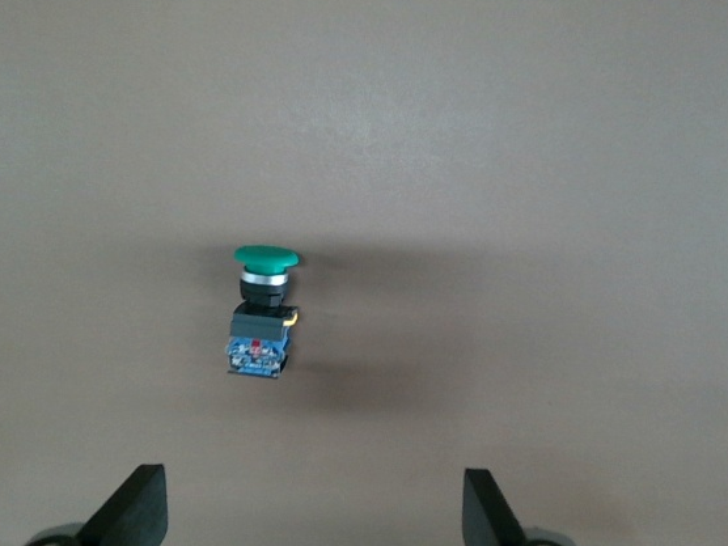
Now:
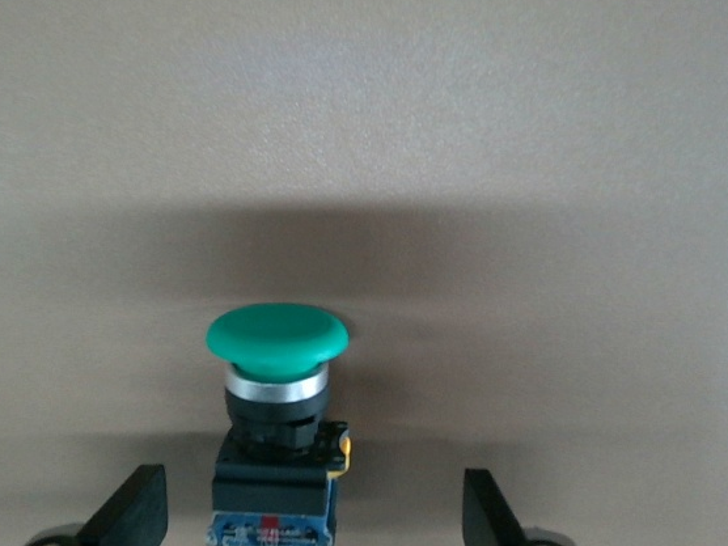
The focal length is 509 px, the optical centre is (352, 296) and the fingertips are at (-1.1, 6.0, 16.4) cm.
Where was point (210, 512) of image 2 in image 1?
[228, 337]
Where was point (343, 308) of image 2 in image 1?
[300, 250]
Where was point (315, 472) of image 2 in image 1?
[278, 320]
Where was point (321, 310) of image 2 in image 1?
[288, 250]
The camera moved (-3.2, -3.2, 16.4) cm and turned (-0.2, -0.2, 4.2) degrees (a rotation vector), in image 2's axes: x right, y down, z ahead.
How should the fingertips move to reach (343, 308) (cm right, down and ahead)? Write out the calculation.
In image 1: (300, 250)
Lens distortion: small
Corrected for the turn = (300, 250) rotated by (0.2, 0.2, -4.2) degrees = (298, 252)
Disparity in y = 252 - 308 = -56 px
Pixels from centre = 252 - 296 = -44 px
Depth = (focal length * move down - pixels from centre * move ahead) / disparity = (509 * (-3.2) - (-44) * 16.4) / (-56) = (-1628.8 - (-721.6)) / (-56) = -907.2 / (-56) = 16.2 cm
Right of the camera = (x - centre x) * depth / focal length = (343 - 352) * 16.2 / 509 = -0.3 cm
Down from the camera = (y - centre y) * depth / focal length = (308 - 296) * 16.2 / 509 = 0.4 cm
From the fingertips = (right, down, depth) - fingertips = (-0.3, 0.4, 16.2) - (-1.1, 6.0, 16.4) = (0.8, -5.6, -0.2) cm
Is that point where the fingertips would close? no
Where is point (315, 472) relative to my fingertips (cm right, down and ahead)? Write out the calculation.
In image 1: (278, 320)
Lens distortion: small
Corrected for the turn = (278, 320) rotated by (0.2, 0.2, -4.2) degrees = (282, 323)
Disparity in y = 323 - 472 = -149 px
Pixels from centre = 323 - 296 = 27 px
Depth = (focal length * move down - pixels from centre * move ahead) / disparity = (509 * (-3.2) - 27 * 16.4) / (-149) = (-1628.8 - 442.8) / (-149) = -2071.6 / (-149) = 13.9 cm
Right of the camera = (x - centre x) * depth / focal length = (315 - 352) * 13.9 / 509 = -1.0 cm
Down from the camera = (y - centre y) * depth / focal length = (472 - 296) * 13.9 / 509 = 4.8 cm
From the fingertips = (right, down, depth) - fingertips = (-1.0, 4.8, 13.9) - (-1.1, 6.0, 16.4) = (0.1, -1.2, -2.5) cm
Is that point where the fingertips would close? maybe
